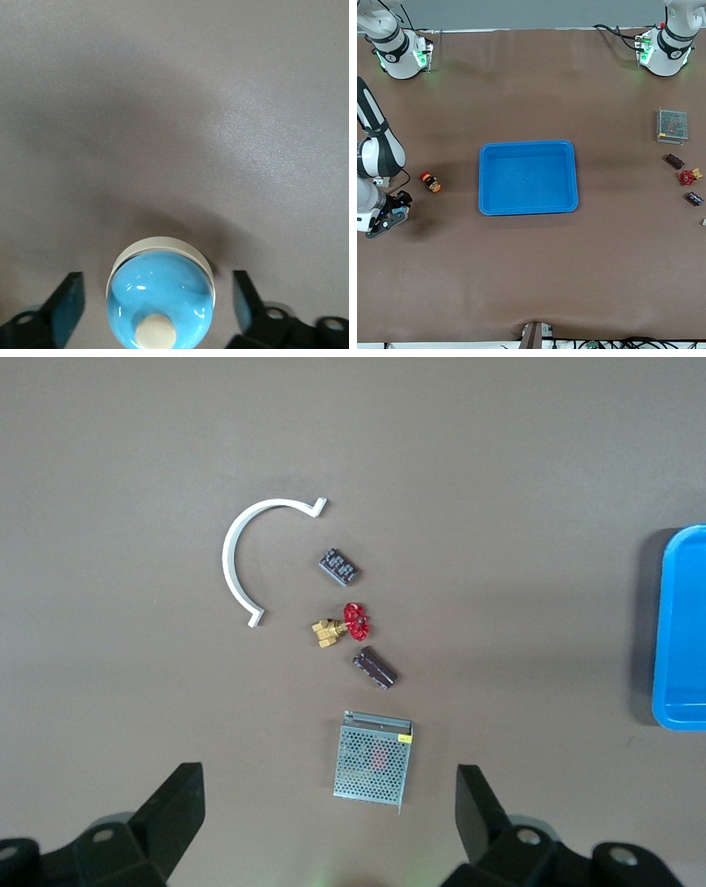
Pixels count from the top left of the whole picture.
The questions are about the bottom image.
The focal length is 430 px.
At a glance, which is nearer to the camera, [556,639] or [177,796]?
[177,796]

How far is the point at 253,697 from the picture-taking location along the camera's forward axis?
0.634 metres

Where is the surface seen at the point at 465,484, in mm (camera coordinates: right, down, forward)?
(140, -183, 550)

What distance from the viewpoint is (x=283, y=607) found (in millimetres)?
603

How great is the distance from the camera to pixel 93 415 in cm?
57.6

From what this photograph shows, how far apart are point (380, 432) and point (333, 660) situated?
310 millimetres

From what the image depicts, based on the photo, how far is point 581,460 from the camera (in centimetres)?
53.2

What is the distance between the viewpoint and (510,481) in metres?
0.544

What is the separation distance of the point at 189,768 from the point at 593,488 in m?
0.574

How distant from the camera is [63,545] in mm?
614

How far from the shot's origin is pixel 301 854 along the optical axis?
677 millimetres

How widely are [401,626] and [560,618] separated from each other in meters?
0.213

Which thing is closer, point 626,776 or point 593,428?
point 593,428

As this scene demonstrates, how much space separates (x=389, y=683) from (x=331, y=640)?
0.098 meters

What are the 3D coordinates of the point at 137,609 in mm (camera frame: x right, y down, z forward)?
(-321, -25, 623)

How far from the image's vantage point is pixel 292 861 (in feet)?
2.232

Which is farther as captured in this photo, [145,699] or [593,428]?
[145,699]
